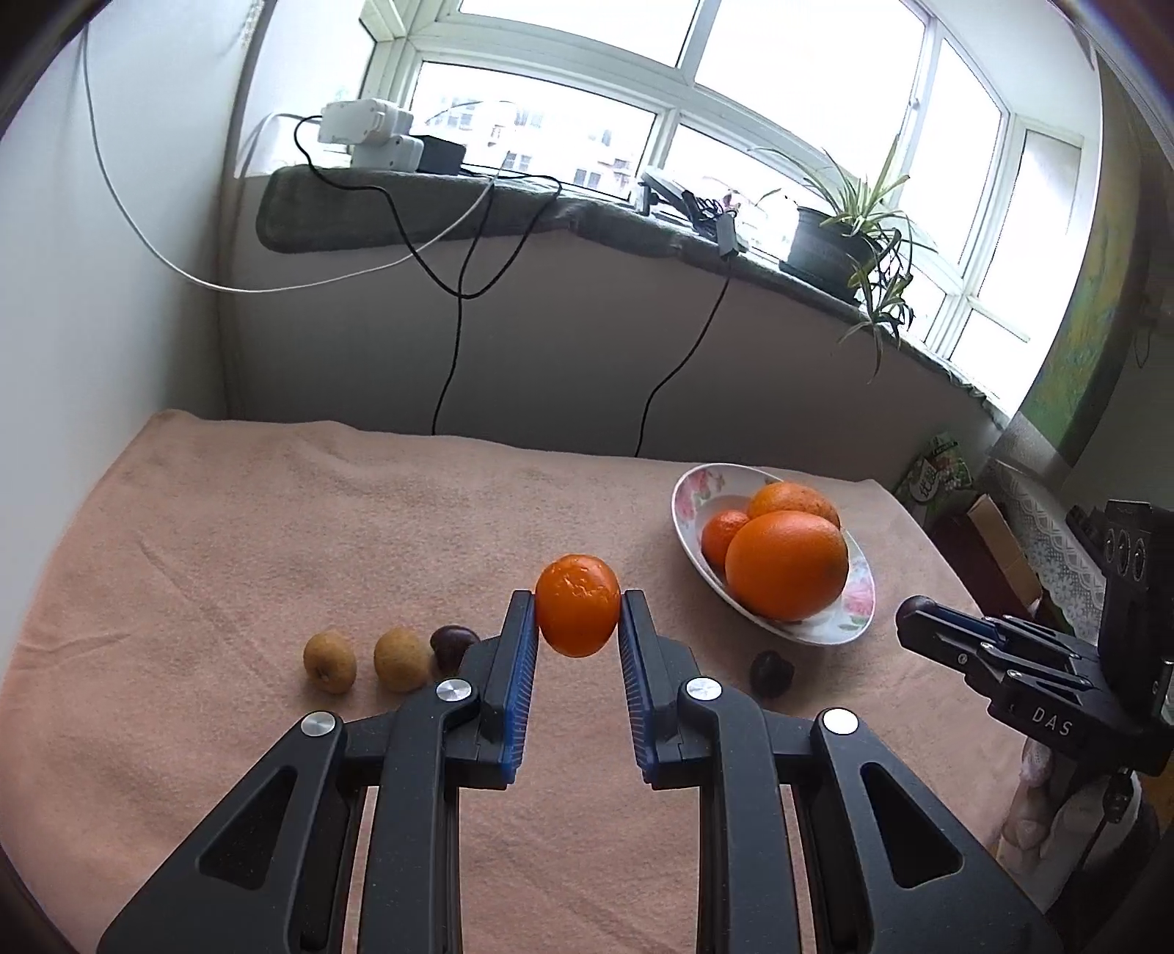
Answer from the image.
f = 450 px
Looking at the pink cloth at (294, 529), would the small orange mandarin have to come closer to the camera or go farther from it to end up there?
farther
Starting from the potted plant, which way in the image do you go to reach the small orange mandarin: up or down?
down
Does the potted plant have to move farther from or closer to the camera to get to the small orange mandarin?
closer
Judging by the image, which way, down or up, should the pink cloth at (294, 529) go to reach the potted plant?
up
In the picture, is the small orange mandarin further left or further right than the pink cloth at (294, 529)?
right
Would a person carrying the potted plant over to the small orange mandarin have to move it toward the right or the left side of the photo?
left
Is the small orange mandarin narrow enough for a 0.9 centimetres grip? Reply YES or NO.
NO
